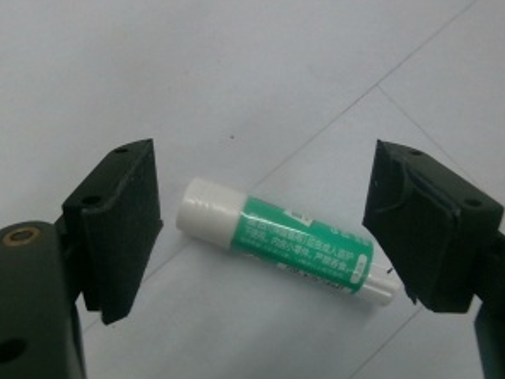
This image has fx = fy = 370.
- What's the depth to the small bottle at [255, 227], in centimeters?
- 15 cm.
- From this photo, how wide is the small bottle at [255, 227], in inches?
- 1 in.
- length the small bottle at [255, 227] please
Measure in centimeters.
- 9 cm.
